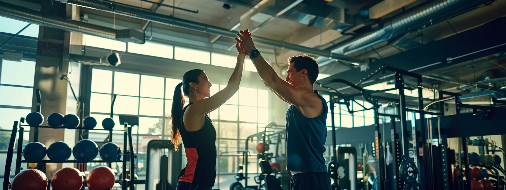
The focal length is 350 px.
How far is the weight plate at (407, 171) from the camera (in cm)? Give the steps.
Endpoints: (408, 157), (408, 184)
Actual size ≈ 39.1 cm
Apparent size = 184 - 157 = 27 px
Depth = focal length * actual size / apparent size = 350 * 39.1 / 27 = 506.9 cm
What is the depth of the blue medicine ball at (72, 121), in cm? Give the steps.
Endpoints: (62, 121), (80, 121)
Actual size ≈ 26.9 cm
Apparent size = 80 - 62 = 18 px
Depth = focal length * actual size / apparent size = 350 * 26.9 / 18 = 523.1 cm
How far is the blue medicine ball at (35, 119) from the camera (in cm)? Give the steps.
Endpoints: (25, 119), (44, 119)
Actual size ≈ 28.8 cm
Apparent size = 44 - 25 = 19 px
Depth = focal length * actual size / apparent size = 350 * 28.8 / 19 = 530.5 cm
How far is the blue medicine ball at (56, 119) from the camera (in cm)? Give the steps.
Endpoints: (46, 120), (62, 120)
Actual size ≈ 24.6 cm
Apparent size = 62 - 46 = 16 px
Depth = focal length * actual size / apparent size = 350 * 24.6 / 16 = 538.1 cm
